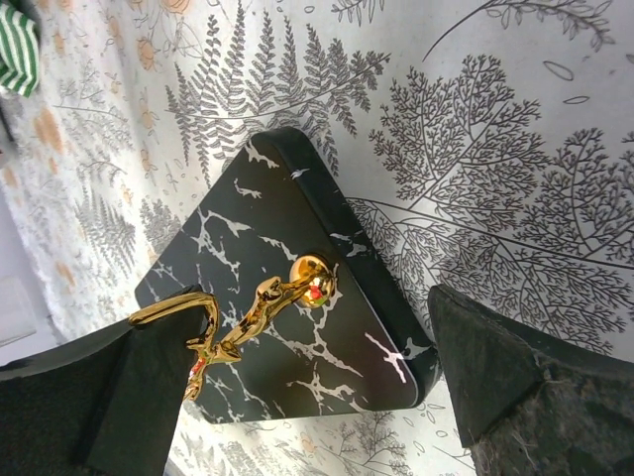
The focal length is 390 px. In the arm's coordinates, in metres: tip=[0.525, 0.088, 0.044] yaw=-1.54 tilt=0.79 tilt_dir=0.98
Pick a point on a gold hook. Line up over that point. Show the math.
Gold hook: at (311, 287)
Going straight down, the gripper lands at: (346, 272)
Gap right in the image ≈ -0.015 m
Gap up in the image ≈ -0.010 m
Image right, in the arm's axes = (cos(yaw), sin(yaw)) = (cos(-1.54), sin(-1.54)) = (0.031, -1.000)
Image up, in the arm's axes = (-sin(yaw), cos(yaw)) = (1.000, 0.031)
Move = gap right × image right + gap up × image up = -0.015 × (0.031, -1.000) + (-0.010) × (1.000, 0.031) = (-0.010, 0.015) m
Goal = tip + move = (0.525, 0.088) + (-0.010, 0.015) = (0.515, 0.103) m
Length of the move = √((-0.010)² + 0.015²) = 0.018 m
Lined up before the move (within 0.02 m)? 0.018 < 0.02, so yes
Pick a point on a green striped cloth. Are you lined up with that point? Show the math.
Green striped cloth: at (18, 40)
Going straight down, the gripper lands at: (346, 272)
Gap right in the image ≈ -0.359 m
Gap up in the image ≈ 0.098 m
Image right, in the arm's axes = (cos(yaw), sin(yaw)) = (cos(-1.54), sin(-1.54)) = (0.031, -1.000)
Image up, in the arm's axes = (-sin(yaw), cos(yaw)) = (1.000, 0.031)
Move = gap right × image right + gap up × image up = -0.359 × (0.031, -1.000) + 0.098 × (1.000, 0.031) = (0.087, 0.362) m
Goal = tip + move = (0.525, 0.088) + (0.087, 0.362) = (0.612, 0.450) m
Length of the move = √(0.087² + 0.362²) = 0.372 m
Lined up (within 0.02 m)? 0.372 ≥ 0.02, so no
